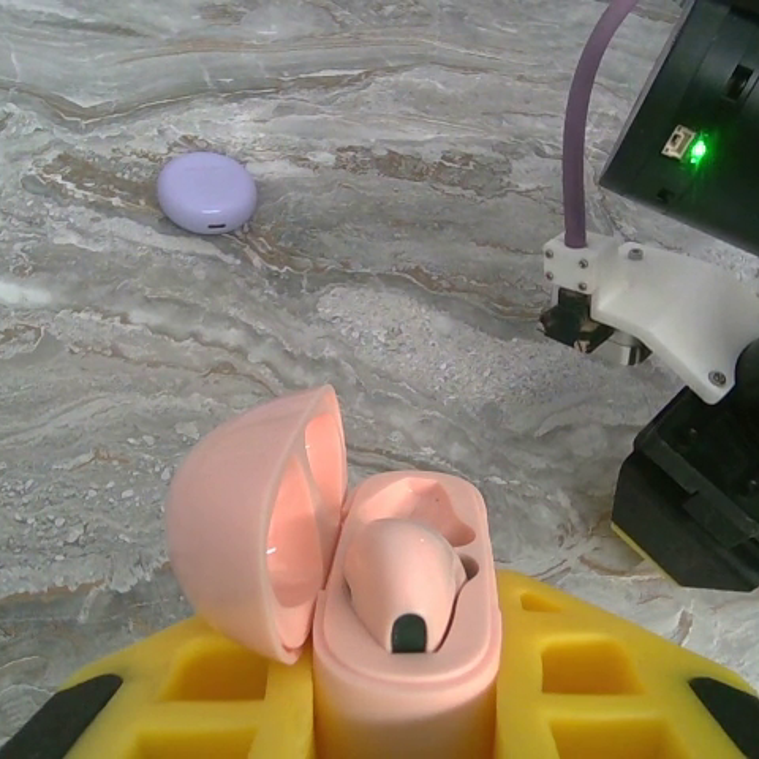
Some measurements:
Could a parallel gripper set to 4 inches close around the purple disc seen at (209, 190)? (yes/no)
yes
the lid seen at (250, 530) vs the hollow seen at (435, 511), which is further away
hollow
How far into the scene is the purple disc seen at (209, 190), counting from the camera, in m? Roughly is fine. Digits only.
0.31
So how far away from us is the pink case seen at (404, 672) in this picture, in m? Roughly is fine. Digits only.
0.06
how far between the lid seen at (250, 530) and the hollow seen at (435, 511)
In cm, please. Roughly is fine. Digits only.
4
